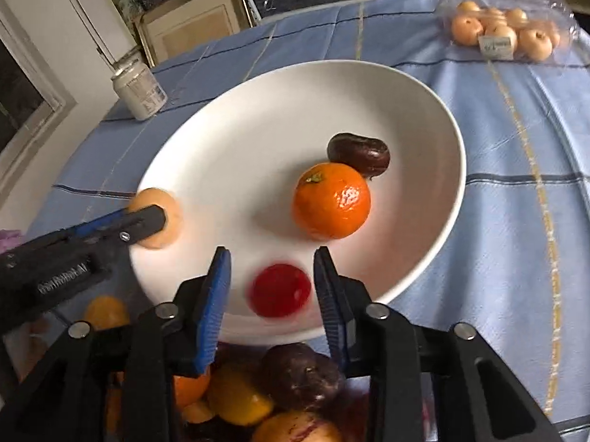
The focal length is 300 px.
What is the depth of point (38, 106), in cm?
105.2
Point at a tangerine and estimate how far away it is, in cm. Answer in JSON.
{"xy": [332, 200], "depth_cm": 15.5}
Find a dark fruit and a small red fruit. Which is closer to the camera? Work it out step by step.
Dark fruit: pixel (358, 153), depth ≈ 17.3 cm
Small red fruit: pixel (281, 290), depth ≈ 14.0 cm
Compare the depths: 14.0 < 17.3
Answer: small red fruit
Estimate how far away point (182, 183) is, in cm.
26.5
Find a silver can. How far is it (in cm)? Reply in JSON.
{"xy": [139, 90], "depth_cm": 40.2}
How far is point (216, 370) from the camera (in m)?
0.13
